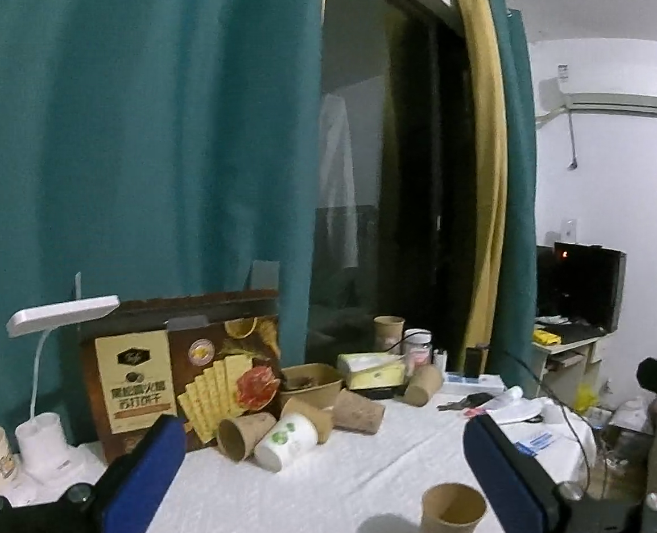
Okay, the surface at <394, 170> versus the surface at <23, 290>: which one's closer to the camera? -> the surface at <23, 290>
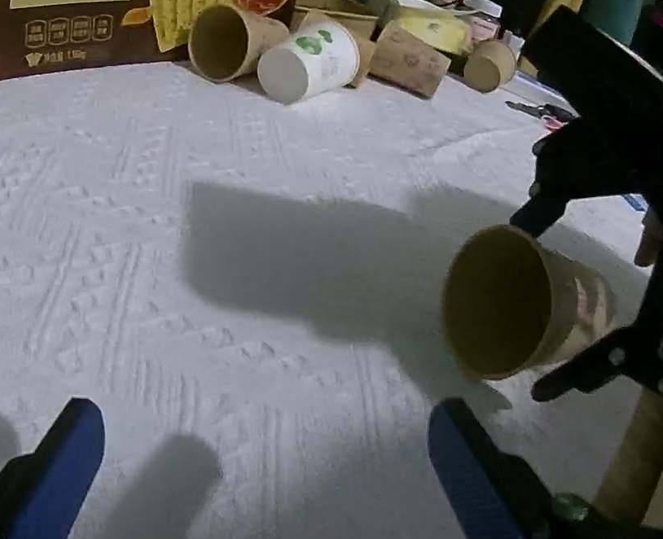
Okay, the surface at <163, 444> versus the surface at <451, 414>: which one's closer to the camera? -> the surface at <451, 414>
